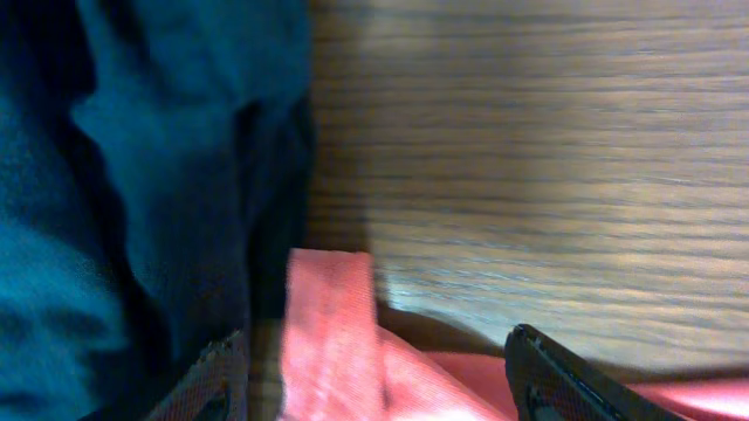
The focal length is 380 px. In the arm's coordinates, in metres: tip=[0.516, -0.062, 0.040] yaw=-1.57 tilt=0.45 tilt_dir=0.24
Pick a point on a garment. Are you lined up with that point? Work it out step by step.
Garment: pixel (157, 133)
Going straight down, the gripper lands at: (388, 300)
Error right in the picture ≈ -0.074 m
Error up in the picture ≈ 0.057 m
Picture right, in the arm's axes = (cos(yaw), sin(yaw)) = (cos(-1.57), sin(-1.57)) = (0.001, -1.000)
Picture up, in the arm's axes = (-sin(yaw), cos(yaw)) = (1.000, 0.001)
Move = error right × picture right + error up × picture up = -0.074 × (0.001, -1.000) + 0.057 × (1.000, 0.001) = (0.057, 0.074) m
Goal = tip + move = (0.516, -0.062) + (0.057, 0.074) = (0.573, 0.012) m
Distance to move = √(0.057² + 0.074²) = 0.093 m
Lined up (within 0.02 m)? 0.093 ≥ 0.02, so no
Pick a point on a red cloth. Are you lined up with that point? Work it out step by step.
Red cloth: pixel (359, 375)
Going straight down, the gripper lands at: (388, 300)
Error right in the picture ≈ -0.008 m
Error up in the picture ≈ -0.022 m
Picture right, in the arm's axes = (cos(yaw), sin(yaw)) = (cos(-1.57), sin(-1.57)) = (0.001, -1.000)
Picture up, in the arm's axes = (-sin(yaw), cos(yaw)) = (1.000, 0.001)
Move = error right × picture right + error up × picture up = -0.008 × (0.001, -1.000) + (-0.022) × (1.000, 0.001) = (-0.022, 0.008) m
Goal = tip + move = (0.516, -0.062) + (-0.022, 0.008) = (0.494, -0.054) m
Distance to move = √((-0.022)² + 0.008²) = 0.023 m
Lined up (within 0.02 m)? 0.023 ≥ 0.02, so no
